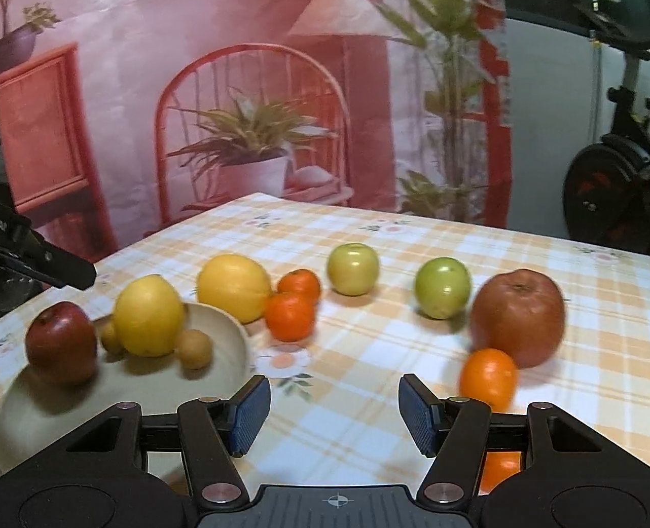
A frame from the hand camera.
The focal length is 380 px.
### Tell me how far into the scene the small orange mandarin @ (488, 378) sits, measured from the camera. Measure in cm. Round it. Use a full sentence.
Measured from the camera, the small orange mandarin @ (488, 378) is 18 cm away.

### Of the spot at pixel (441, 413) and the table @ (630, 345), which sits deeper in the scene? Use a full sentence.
Comparing how far the spot at pixel (441, 413) and the table @ (630, 345) are from the camera, the farther is the table @ (630, 345).

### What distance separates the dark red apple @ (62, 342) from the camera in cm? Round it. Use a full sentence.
The dark red apple @ (62, 342) is at a depth of 21 cm.

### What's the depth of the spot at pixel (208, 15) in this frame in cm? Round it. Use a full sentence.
Measured from the camera, the spot at pixel (208, 15) is 60 cm away.

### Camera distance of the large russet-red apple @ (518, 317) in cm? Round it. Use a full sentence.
The range from the camera to the large russet-red apple @ (518, 317) is 20 cm.

